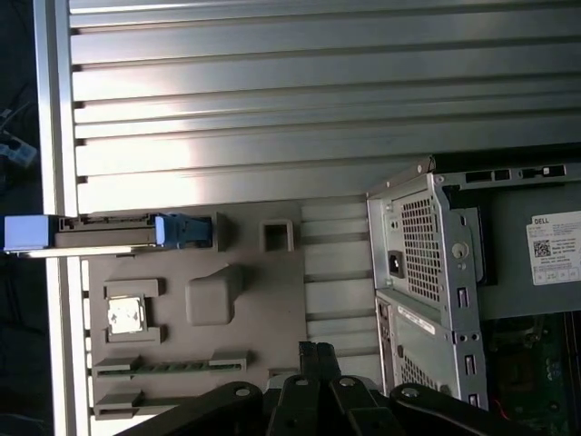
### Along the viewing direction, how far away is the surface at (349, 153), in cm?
37.7 cm, roughly.

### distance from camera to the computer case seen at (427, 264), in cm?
26.5 cm.

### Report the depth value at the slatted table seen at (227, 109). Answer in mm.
Roughly 377 mm from the viewpoint.

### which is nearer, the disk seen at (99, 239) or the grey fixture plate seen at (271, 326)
The disk, it seems.

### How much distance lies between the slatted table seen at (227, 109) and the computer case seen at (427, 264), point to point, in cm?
Estimated: 25.1 cm.

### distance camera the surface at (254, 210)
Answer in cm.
Approximately 37.1 cm.

